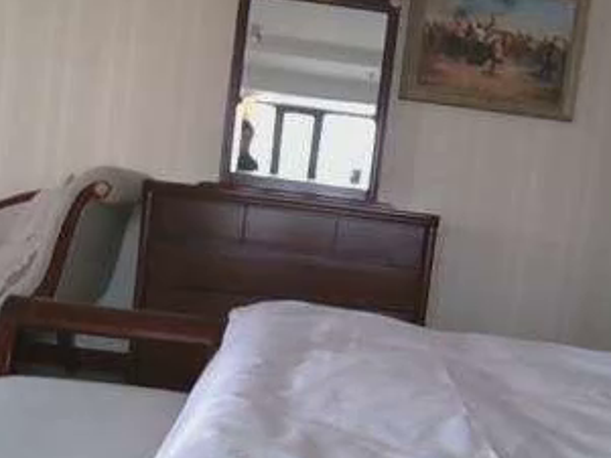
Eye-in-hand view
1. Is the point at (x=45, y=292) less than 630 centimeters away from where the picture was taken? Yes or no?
Yes.
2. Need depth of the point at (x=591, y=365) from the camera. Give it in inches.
53.7 inches.
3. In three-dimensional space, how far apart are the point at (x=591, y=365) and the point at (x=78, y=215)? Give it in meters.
2.064 meters.
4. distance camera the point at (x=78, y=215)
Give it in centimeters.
293.8 centimeters.
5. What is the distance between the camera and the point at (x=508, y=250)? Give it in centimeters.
365.1 centimeters.
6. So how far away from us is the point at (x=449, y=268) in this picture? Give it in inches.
144.0 inches.
